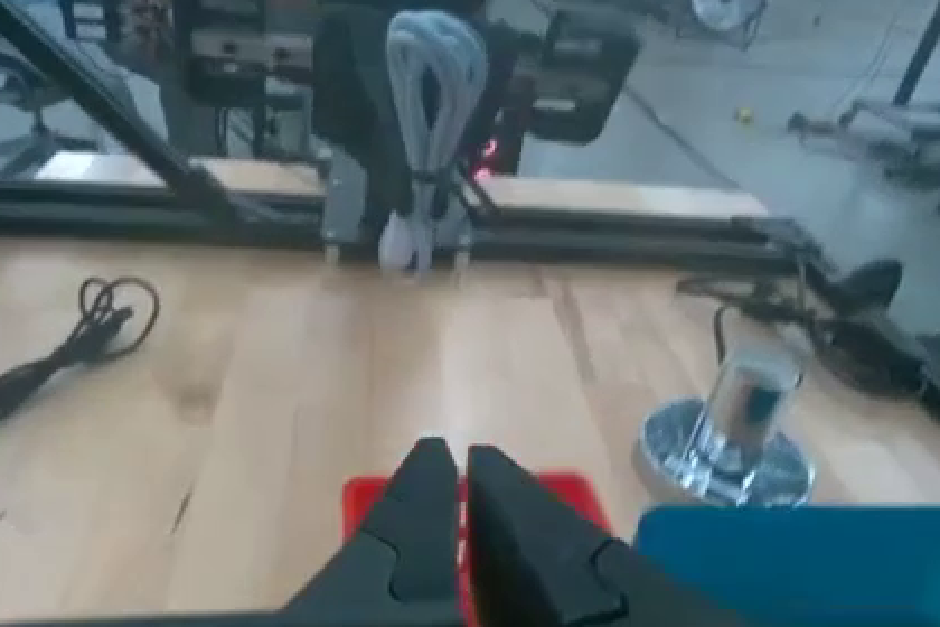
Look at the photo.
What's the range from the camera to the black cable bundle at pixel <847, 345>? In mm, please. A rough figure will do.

around 528 millimetres

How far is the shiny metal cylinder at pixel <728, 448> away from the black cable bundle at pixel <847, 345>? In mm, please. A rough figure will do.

around 200 millimetres

